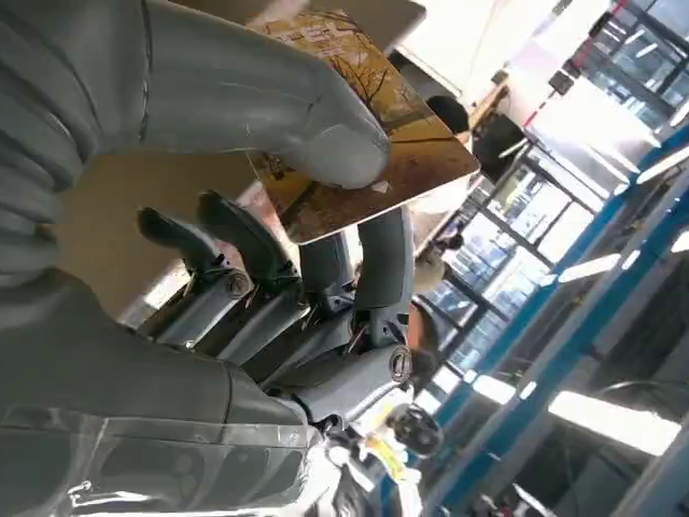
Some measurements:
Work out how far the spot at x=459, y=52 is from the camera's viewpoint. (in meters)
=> 0.614 m
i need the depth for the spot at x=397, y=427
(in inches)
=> 77.2 in
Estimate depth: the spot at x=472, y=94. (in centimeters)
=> 68.1 cm
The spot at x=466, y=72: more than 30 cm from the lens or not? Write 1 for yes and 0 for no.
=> 1
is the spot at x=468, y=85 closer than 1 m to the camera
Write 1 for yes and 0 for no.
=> 1
